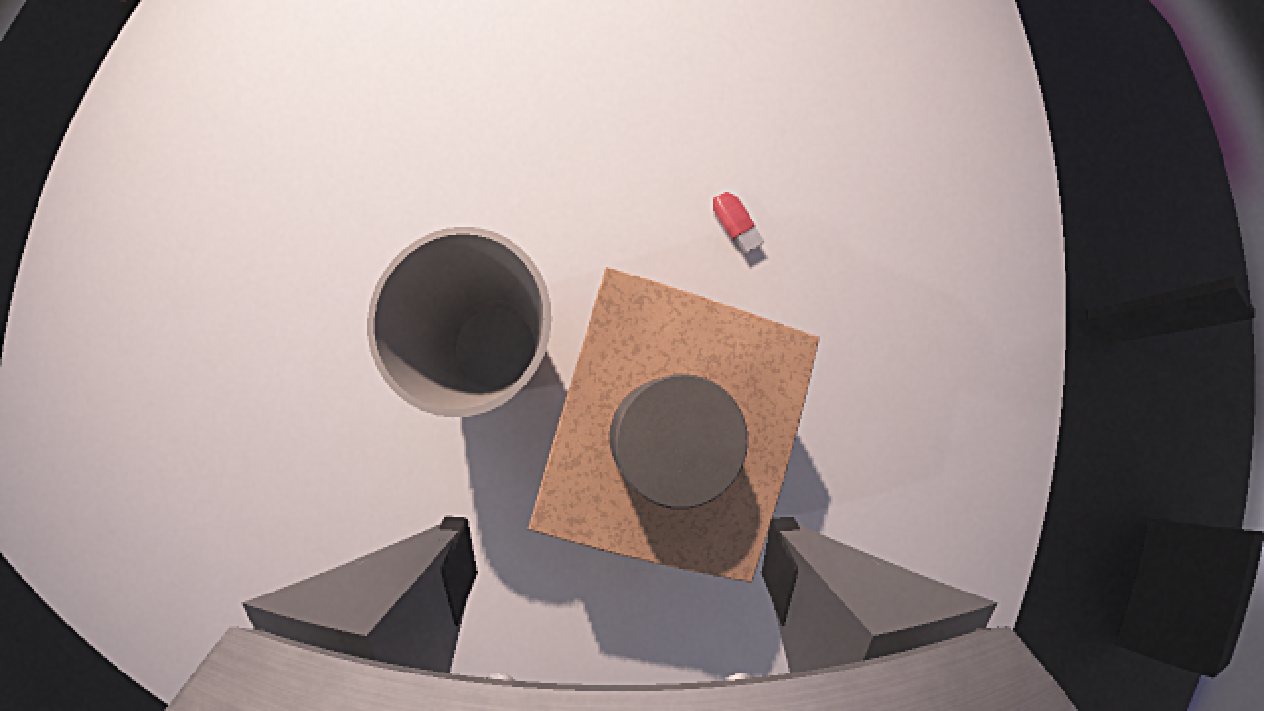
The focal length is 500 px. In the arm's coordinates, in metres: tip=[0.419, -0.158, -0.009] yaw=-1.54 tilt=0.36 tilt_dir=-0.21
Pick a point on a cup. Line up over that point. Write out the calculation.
Cup: at (459, 320)
Going straight down, the gripper lands at: (605, 504)
Offset right in the image ≈ -0.076 m
Offset up in the image ≈ 0.084 m
Image right, in the arm's axes = (cos(yaw), sin(yaw)) = (cos(-1.54), sin(-1.54)) = (0.031, -1.000)
Image up, in the arm's axes = (-sin(yaw), cos(yaw)) = (1.000, 0.031)
Move = offset right × image right + offset up × image up = -0.076 × (0.031, -1.000) + 0.084 × (1.000, 0.031) = (0.082, 0.079) m
Goal = tip + move = (0.419, -0.158) + (0.082, 0.079) = (0.501, -0.079) m
Length of the move = √(0.082² + 0.079²) = 0.114 m
Lined up already (within 0.02 m)? 0.114 ≥ 0.02, so no
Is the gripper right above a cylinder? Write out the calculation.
Cylinder: at (678, 441)
Going straight down, the gripper lands at: (605, 504)
Offset right in the image ≈ 0.023 m
Offset up in the image ≈ 0.027 m
Image right, in the arm's axes = (cos(yaw), sin(yaw)) = (cos(-1.54), sin(-1.54)) = (0.031, -1.000)
Image up, in the arm's axes = (-sin(yaw), cos(yaw)) = (1.000, 0.031)
Move = offset right × image right + offset up × image up = 0.023 × (0.031, -1.000) + 0.027 × (1.000, 0.031) = (0.028, -0.022) m
Goal = tip + move = (0.419, -0.158) + (0.028, -0.022) = (0.447, -0.180) m
Length of the move = √(0.028² + (-0.022)²) = 0.036 m
Lined up (within 0.02 m)? 0.036 ≥ 0.02, so no
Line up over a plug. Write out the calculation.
Plug: at (737, 222)
Going straight down, the gripper lands at: (605, 504)
Offset right in the image ≈ 0.084 m
Offset up in the image ≈ 0.147 m
Image right, in the arm's axes = (cos(yaw), sin(yaw)) = (cos(-1.54), sin(-1.54)) = (0.031, -1.000)
Image up, in the arm's axes = (-sin(yaw), cos(yaw)) = (1.000, 0.031)
Move = offset right × image right + offset up × image up = 0.084 × (0.031, -1.000) + 0.147 × (1.000, 0.031) = (0.150, -0.079) m
Goal = tip + move = (0.419, -0.158) + (0.150, -0.079) = (0.569, -0.237) m
Length of the move = √(0.150² + (-0.079)²) = 0.170 m
Lined up already (within 0.02 m)? 0.170 ≥ 0.02, so no
